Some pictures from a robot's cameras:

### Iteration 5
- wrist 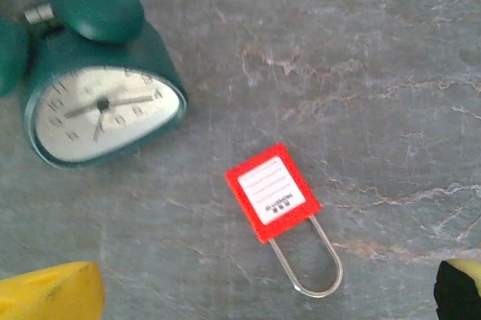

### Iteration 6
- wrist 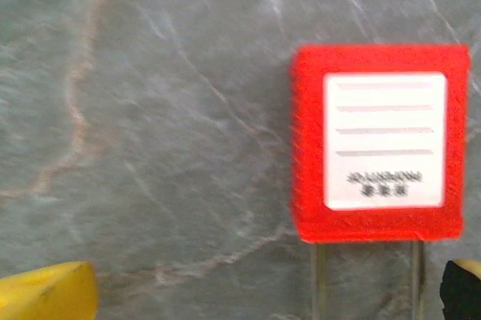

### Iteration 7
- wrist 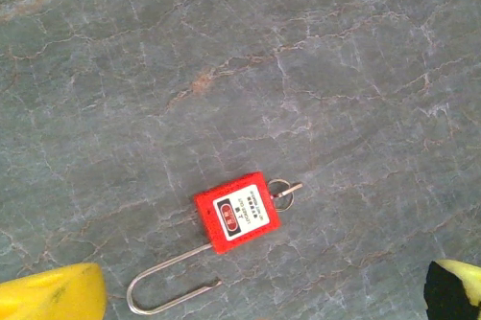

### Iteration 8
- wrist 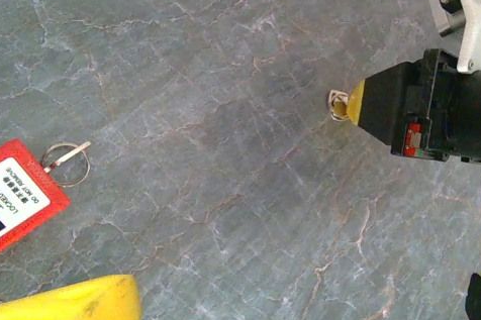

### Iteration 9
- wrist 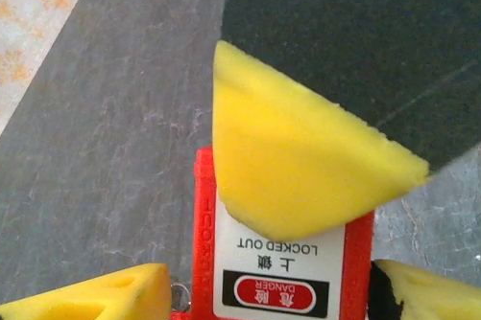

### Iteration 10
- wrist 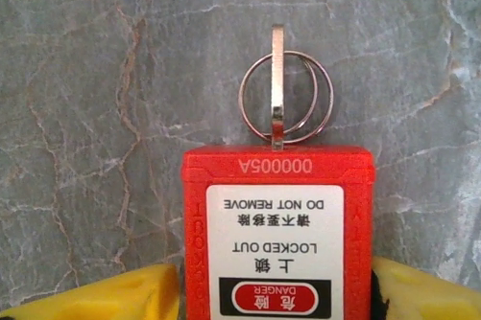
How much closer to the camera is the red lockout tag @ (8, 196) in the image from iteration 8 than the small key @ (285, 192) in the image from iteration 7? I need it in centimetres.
8.9 centimetres.
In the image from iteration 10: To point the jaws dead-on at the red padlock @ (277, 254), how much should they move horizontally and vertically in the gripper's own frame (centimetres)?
Right: 0.3 centimetres / up: 1.9 centimetres.
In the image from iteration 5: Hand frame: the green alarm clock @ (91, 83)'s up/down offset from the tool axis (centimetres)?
Up: 1.5 centimetres.
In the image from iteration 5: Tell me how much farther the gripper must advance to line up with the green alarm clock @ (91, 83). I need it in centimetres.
Roughly 11.5 centimetres.
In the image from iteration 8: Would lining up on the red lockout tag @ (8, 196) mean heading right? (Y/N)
N.
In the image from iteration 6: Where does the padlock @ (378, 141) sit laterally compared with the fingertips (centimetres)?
Right: 2.6 centimetres.
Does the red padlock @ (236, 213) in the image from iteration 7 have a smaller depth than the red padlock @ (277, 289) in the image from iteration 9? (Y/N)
N.
